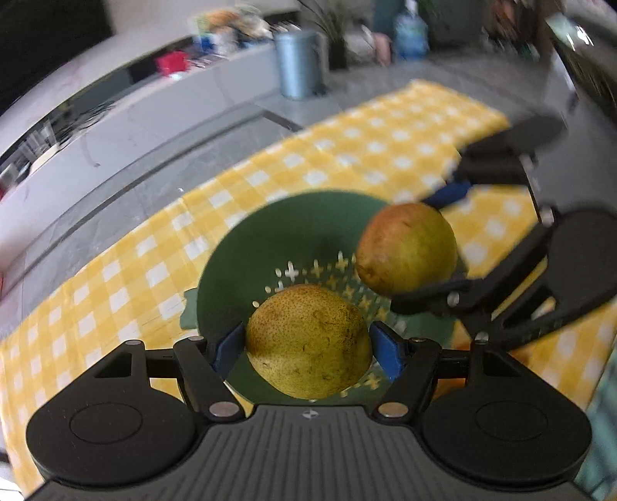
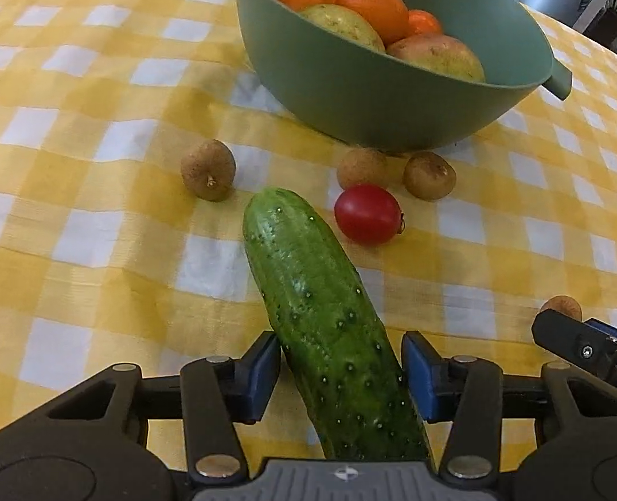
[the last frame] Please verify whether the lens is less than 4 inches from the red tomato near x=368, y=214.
No.
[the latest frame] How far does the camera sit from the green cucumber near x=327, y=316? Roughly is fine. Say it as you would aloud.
Five inches.
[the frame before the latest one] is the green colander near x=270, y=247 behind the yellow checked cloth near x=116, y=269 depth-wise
No.
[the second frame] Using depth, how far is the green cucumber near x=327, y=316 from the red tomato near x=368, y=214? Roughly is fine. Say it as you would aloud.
Three inches.
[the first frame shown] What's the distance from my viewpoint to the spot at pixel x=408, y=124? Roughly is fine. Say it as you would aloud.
Seventeen inches.
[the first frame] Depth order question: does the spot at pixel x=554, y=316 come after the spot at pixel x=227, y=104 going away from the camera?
No.
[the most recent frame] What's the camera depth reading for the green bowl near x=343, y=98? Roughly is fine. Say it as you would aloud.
Seven inches.
